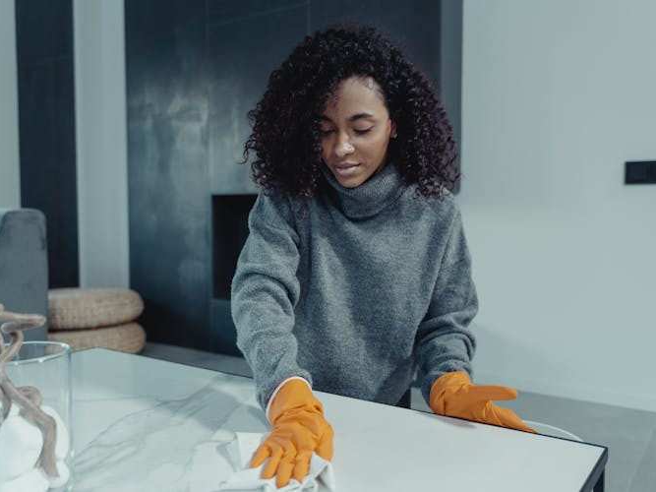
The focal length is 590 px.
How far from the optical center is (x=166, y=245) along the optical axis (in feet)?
9.86

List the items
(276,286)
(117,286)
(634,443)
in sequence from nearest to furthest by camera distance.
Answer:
(276,286)
(634,443)
(117,286)

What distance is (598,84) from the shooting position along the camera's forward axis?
202 centimetres

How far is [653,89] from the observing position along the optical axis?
1931 mm

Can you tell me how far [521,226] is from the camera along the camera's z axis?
218cm

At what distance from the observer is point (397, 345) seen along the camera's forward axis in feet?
3.23

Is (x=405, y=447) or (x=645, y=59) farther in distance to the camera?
(x=645, y=59)

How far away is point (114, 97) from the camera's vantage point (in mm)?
3257

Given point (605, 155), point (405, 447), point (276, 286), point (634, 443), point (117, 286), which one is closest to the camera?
point (405, 447)

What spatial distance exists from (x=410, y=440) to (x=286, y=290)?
361mm

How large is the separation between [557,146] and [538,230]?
309 mm

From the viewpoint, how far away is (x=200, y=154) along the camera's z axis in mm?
2837

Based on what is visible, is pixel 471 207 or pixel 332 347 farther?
pixel 471 207

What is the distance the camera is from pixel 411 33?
207 centimetres

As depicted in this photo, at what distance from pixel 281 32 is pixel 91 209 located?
1.62 meters

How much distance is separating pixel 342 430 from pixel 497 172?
1758 millimetres

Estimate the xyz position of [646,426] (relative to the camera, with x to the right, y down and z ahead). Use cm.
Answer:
(100, 56, 184)

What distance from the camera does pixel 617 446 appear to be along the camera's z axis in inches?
66.1

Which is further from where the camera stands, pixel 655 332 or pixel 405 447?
pixel 655 332

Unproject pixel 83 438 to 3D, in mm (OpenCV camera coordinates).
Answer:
(-268, 210, 650)

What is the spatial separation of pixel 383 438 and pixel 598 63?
6.02 ft

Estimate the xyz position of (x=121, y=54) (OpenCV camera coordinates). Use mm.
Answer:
(-1115, -1033, 3206)

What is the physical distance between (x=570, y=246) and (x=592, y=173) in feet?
0.87
